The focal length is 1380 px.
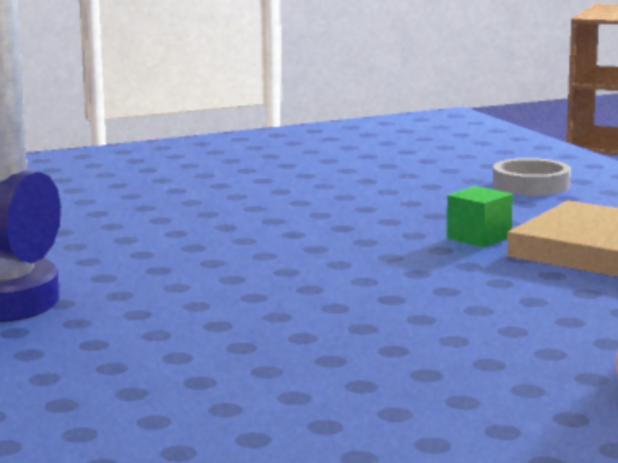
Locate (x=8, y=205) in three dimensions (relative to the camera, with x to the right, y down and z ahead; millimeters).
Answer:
(-274, -24, 1244)

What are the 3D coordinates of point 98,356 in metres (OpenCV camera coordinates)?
(-0.184, 0.110, 1.198)

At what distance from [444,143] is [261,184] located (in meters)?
0.331

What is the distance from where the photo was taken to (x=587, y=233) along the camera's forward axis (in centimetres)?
145.1

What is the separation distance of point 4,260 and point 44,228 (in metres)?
0.050

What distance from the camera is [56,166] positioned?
186.1 centimetres

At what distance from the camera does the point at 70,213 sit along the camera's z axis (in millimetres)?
1636

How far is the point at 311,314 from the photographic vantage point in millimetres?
1301

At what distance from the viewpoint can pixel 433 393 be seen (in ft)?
3.687

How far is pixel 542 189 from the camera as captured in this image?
169.4cm

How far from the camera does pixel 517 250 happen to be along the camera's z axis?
145.7 cm

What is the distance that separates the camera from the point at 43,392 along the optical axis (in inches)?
44.22
